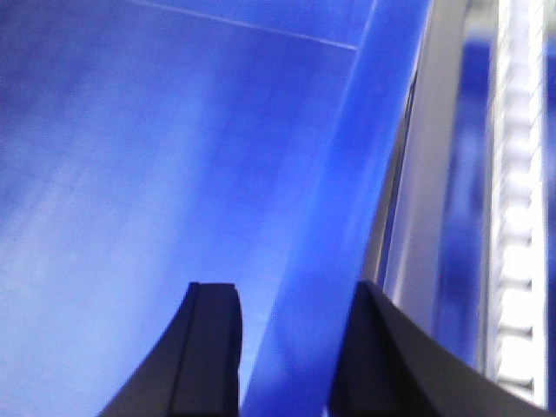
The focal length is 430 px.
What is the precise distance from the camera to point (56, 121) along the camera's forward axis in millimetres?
299

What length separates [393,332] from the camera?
0.088m

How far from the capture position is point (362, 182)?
128 millimetres

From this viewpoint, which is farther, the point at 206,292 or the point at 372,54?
the point at 372,54

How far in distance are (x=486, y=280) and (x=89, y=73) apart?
1.122 ft

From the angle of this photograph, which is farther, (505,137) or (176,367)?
(505,137)

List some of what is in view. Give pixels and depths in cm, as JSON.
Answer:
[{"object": "roller track", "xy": [516, 216], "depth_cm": 37.2}]

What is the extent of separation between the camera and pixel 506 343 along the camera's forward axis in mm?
317

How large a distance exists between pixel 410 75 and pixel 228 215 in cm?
13.6

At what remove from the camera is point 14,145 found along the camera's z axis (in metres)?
0.309

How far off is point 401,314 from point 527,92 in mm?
425

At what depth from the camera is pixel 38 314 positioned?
0.805 ft

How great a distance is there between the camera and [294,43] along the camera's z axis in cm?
31.3

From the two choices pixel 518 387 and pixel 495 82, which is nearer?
pixel 518 387

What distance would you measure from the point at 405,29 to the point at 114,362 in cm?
23.5

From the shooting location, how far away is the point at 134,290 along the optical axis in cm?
24.8

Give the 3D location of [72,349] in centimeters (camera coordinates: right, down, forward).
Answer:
(-11.1, 8.4, 23.5)

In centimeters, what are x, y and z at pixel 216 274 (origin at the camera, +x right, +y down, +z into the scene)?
(-3.4, 4.5, 24.0)
